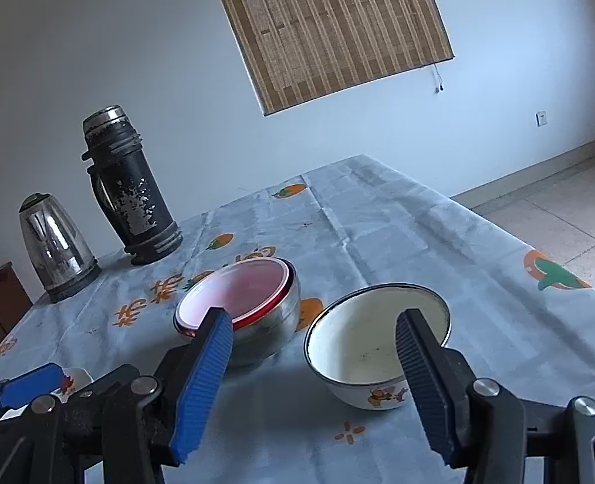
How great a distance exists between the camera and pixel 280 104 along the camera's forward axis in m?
1.894

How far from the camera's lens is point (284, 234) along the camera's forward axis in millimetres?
599

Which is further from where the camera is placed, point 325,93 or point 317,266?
point 325,93

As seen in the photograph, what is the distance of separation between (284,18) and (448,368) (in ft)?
6.757

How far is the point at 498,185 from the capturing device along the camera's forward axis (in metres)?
2.113

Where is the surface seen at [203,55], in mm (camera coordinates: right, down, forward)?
(-522, -1003, 1726)

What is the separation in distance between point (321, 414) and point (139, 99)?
2.000 m

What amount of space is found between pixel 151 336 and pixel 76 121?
1938 mm

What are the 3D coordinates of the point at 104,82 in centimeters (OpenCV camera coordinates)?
(-112.6, -89.6, 171.3)

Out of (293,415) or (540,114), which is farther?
(540,114)

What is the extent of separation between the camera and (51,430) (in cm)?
6.0

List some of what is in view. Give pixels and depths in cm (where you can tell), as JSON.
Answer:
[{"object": "nested bowls", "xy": [242, 305]}, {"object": "enamel bowl", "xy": [367, 346], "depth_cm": 29.4}]

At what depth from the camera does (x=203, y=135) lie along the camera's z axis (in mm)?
1891

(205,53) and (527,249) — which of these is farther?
(205,53)

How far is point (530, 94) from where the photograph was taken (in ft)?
6.241

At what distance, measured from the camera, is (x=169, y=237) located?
0.730m

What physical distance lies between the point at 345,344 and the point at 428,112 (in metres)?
1.979

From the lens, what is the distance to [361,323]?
292mm
